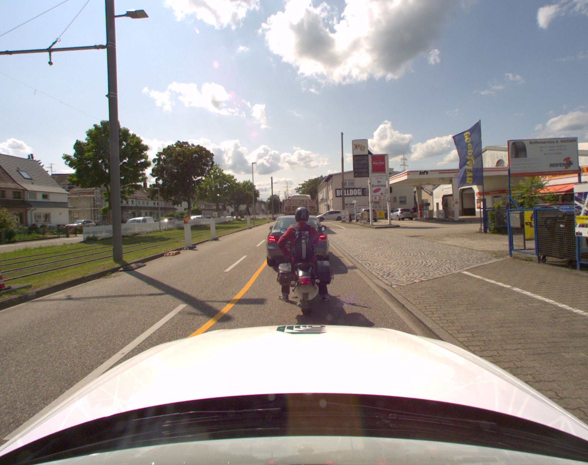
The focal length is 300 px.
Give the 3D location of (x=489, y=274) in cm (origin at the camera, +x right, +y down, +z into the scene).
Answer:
(414, 87, 636)

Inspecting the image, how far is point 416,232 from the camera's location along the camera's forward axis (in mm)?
17895

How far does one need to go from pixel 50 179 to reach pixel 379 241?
49.1 meters

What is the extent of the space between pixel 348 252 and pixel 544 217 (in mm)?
5761

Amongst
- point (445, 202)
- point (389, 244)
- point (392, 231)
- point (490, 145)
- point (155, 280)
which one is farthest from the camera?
point (490, 145)

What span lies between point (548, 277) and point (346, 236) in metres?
11.8

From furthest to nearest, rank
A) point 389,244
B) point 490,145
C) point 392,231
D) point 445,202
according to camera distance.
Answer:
1. point 490,145
2. point 445,202
3. point 392,231
4. point 389,244

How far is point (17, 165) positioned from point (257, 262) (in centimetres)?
4735

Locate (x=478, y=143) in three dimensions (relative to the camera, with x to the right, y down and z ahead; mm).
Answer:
(10097, -4799, 15925)

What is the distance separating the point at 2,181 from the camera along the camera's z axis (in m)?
34.9

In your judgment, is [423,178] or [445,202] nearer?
[423,178]

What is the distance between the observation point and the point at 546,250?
708cm

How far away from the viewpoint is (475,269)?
6958 mm

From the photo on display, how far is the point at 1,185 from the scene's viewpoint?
3411 centimetres

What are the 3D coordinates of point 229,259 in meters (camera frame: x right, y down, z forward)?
(-2.20, 0.88, 10.33)

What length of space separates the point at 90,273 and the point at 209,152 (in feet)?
124

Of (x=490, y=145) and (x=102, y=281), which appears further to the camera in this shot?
(x=490, y=145)

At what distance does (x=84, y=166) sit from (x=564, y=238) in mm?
27569

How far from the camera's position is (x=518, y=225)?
25.3ft

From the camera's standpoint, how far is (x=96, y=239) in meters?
21.7

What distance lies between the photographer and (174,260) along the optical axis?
1103 centimetres

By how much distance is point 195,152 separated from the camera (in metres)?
39.1

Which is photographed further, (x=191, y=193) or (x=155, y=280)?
(x=191, y=193)
